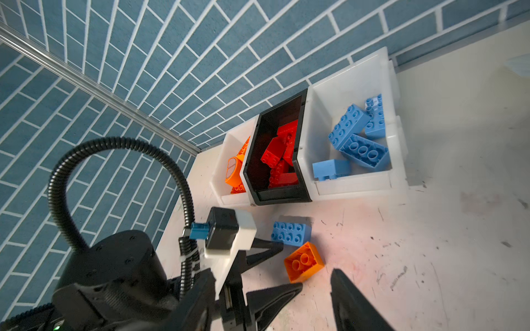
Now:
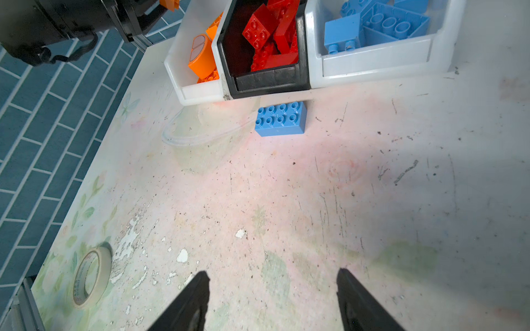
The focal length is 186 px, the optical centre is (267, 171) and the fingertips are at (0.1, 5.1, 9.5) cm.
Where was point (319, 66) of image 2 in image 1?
[314, 188]
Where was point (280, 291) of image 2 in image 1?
out of view
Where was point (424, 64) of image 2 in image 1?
[390, 189]
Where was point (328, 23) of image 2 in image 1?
[314, 164]
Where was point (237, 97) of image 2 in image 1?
[260, 204]
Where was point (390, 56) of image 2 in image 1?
[363, 183]
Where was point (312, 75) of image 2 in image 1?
[311, 194]
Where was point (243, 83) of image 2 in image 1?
[263, 195]
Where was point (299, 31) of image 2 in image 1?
[296, 167]
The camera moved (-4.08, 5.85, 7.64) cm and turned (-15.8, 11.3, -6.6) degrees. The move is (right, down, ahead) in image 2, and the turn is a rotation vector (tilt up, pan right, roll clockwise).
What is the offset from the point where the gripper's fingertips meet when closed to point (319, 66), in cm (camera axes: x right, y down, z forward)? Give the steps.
Match in image 1: (314, 188)
Lens distortion: small, but non-square pixels can throw off triangulation
Depth by eye ≈ 20.3 cm
Right of the camera ≈ 5.7 cm
Down from the camera ≈ -10.7 cm
Offset = (right, down, depth) - fingertips = (5.7, -10.7, 20.3) - (0.1, 5.1, 9.5) = (5.6, -15.8, 10.8) cm
Between the fingers? no
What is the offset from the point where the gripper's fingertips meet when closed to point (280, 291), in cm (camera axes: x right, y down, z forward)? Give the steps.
Match in image 1: out of view, so can't triangulate
Depth by eye ≈ 19.1 cm
Right of the camera ≈ 1.3 cm
Down from the camera ≈ 11.5 cm
Offset = (right, down, depth) - fingertips = (1.3, 11.5, 19.1) - (0.1, 5.1, 9.5) = (1.2, 6.4, 9.6) cm
Between the fingers? no
